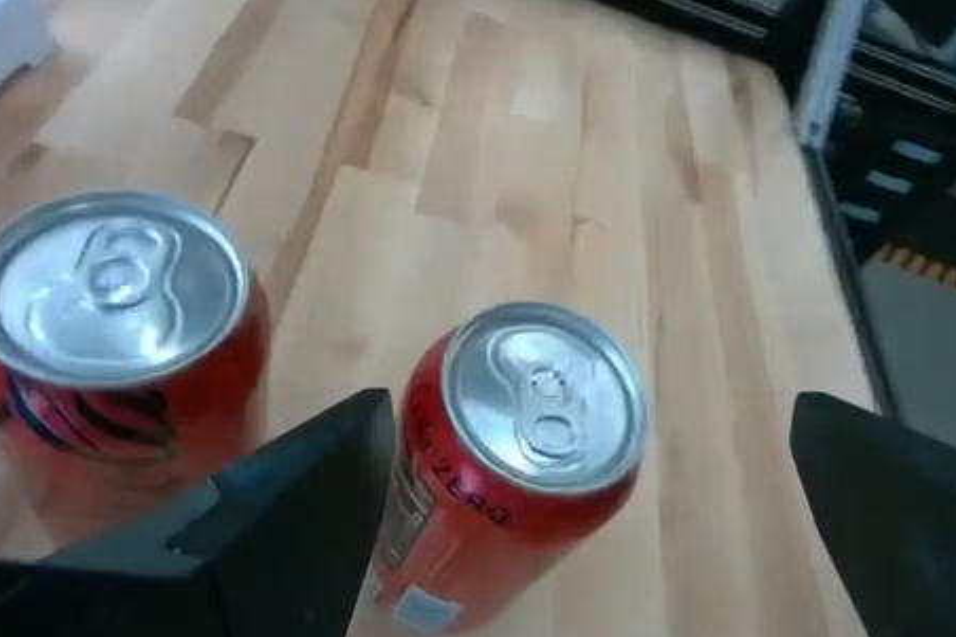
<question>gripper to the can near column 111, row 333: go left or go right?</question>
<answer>Left</answer>
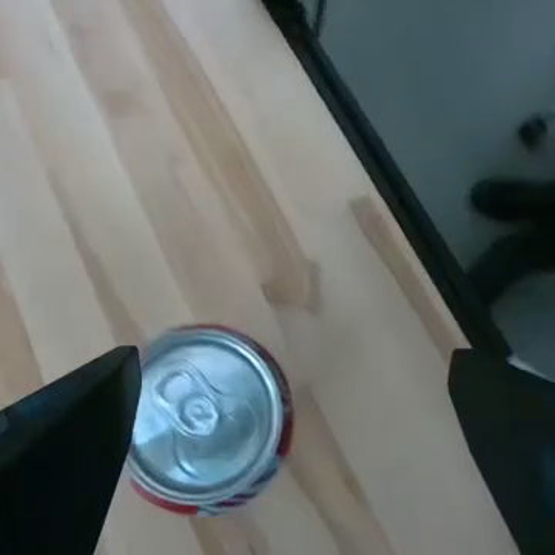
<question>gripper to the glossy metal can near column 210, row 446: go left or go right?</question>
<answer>Left</answer>
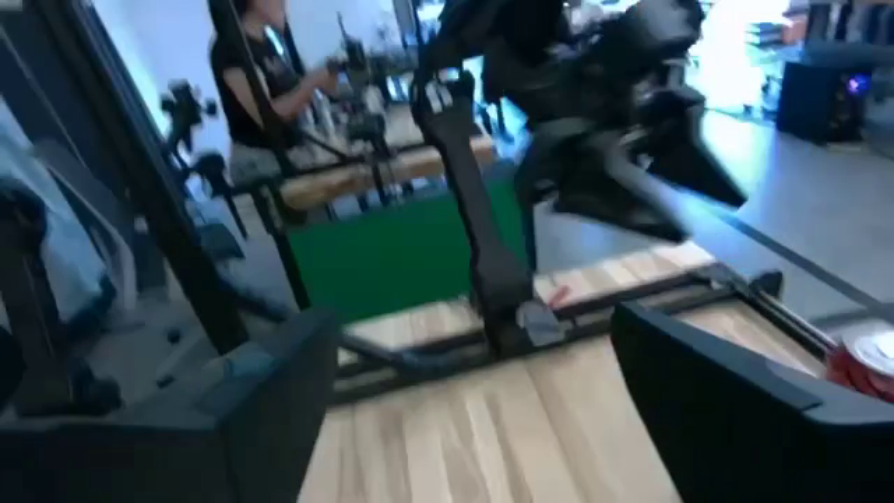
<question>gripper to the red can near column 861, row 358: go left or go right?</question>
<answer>Right</answer>
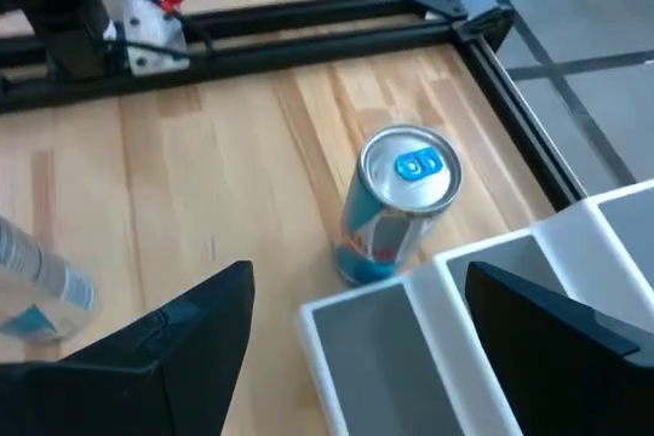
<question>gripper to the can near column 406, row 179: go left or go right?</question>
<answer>Right</answer>
